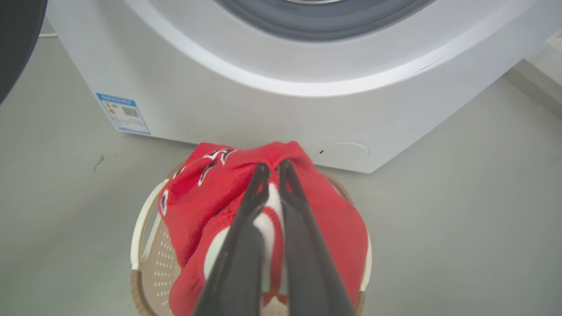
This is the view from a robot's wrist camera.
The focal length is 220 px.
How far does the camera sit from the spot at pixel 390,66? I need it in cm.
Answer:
31.0 centimeters
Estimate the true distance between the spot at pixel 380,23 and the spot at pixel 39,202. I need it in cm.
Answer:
65.6 centimeters
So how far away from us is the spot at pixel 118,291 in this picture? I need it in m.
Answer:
0.353 meters
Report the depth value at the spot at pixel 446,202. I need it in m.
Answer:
0.592 meters
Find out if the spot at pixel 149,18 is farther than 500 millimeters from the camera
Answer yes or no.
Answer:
No
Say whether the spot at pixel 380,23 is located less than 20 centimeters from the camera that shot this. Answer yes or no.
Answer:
No
